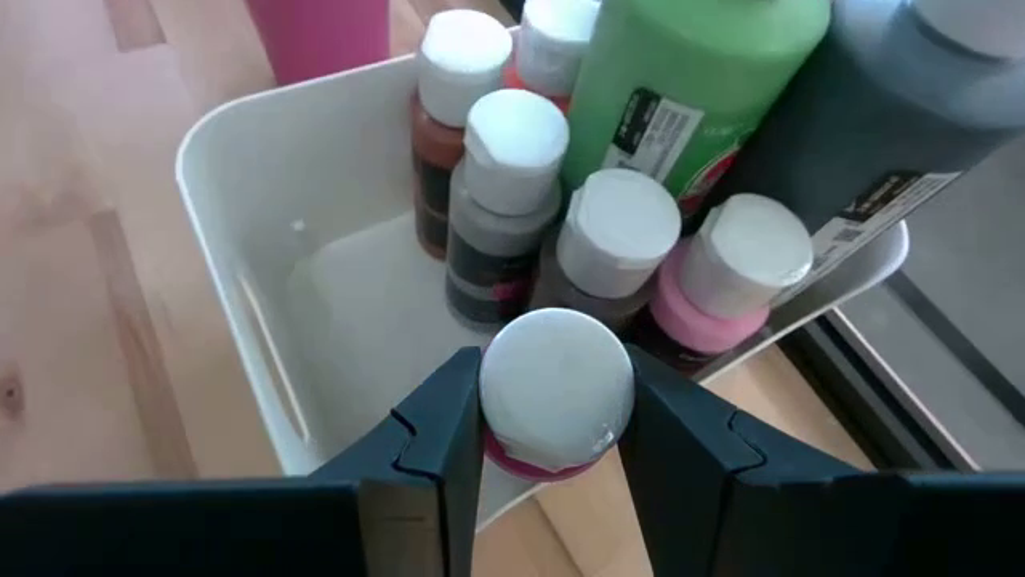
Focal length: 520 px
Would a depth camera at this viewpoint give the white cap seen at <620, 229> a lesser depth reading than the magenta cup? yes
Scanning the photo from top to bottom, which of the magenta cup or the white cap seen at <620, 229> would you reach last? the white cap
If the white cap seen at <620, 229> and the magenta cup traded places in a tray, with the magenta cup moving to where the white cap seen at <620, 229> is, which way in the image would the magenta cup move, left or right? right
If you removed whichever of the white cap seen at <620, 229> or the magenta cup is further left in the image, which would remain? the white cap
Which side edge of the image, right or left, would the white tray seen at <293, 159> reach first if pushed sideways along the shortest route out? left
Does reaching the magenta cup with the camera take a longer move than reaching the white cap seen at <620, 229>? yes
